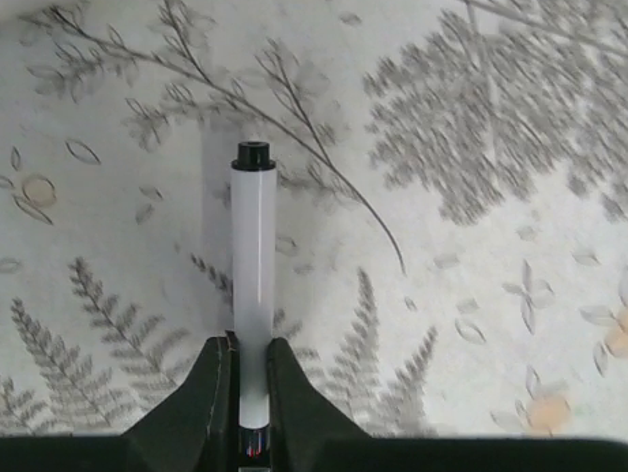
In this image, the depth of pixel 624,127 is roughly 15 cm.
Ranking pixel 617,47 and pixel 594,344 by depth, the farther comes out as pixel 594,344.
The distance from pixel 594,344 to pixel 617,47 is 8 cm.
Between pixel 38,317 and pixel 117,0, the one closer to the camera is pixel 117,0.
From the lens, pixel 32,172 is about 13 cm away.
Pixel 429,87 appears at a camera distance of 14 cm.
The distance of pixel 429,87 from pixel 32,172 is about 9 cm.
